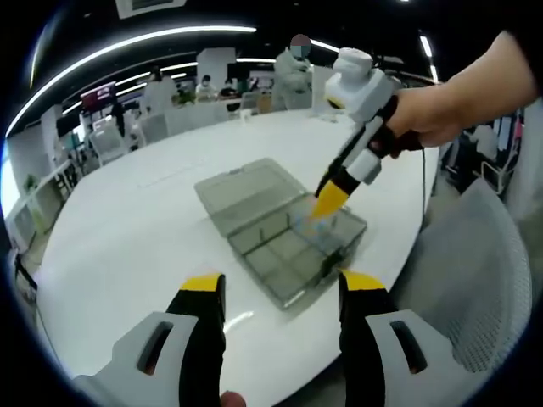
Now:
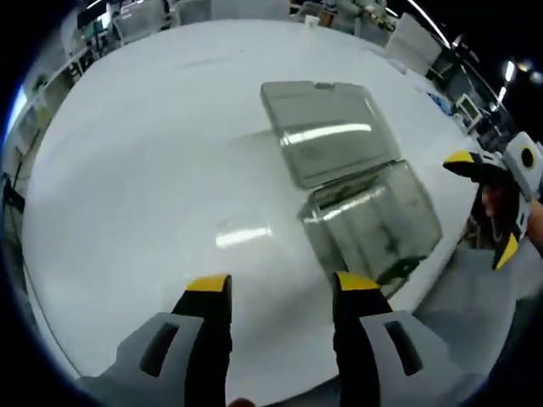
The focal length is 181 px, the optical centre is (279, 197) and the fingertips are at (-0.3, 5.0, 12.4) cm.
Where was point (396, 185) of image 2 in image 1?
[307, 211]
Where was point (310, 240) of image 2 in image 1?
[247, 274]
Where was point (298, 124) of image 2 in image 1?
[221, 201]
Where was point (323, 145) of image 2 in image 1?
[240, 208]
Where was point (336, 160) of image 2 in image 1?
[252, 214]
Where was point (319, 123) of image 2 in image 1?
[235, 195]
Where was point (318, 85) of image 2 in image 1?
[231, 172]
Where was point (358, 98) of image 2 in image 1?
[264, 167]
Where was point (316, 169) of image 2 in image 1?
[235, 223]
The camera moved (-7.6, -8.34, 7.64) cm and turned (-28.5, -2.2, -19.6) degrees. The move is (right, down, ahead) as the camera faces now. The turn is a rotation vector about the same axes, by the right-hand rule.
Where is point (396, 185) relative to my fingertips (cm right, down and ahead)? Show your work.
In image 1: (307, 211)
Lens distortion: too large to triangulate
Depth: about 21.5 cm
Right of the camera: about 16.5 cm
Down from the camera: about -1.6 cm
Offset = (right, down, depth) - fingertips = (16.5, -1.6, 21.5) - (-0.3, 5.0, 12.4) = (16.8, -6.6, 9.1) cm
Between the fingers? no
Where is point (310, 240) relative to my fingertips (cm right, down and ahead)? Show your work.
In image 1: (247, 274)
Lens distortion: small
Corrected for the turn = (247, 274) rotated by (28.5, 2.2, 19.6) degrees = (248, 168)
Shift in y = 168 - 240 = -72 px
Pixels from centre = 168 - 197 = -29 px
Depth = (focal length * move down - pixels from centre * move ahead) / shift = (181 * (-8.34) - (-29) * 7.64) / (-72) = (-1509.54 - (-221.56)) / (-72) = -1287.98 / (-72) = 17.9 cm
Right of the camera: about 3.1 cm
Down from the camera: about 4.4 cm
Offset = (right, down, depth) - fingertips = (3.1, 4.4, 17.9) - (-0.3, 5.0, 12.4) = (3.4, -0.6, 5.5) cm
Between the fingers? no
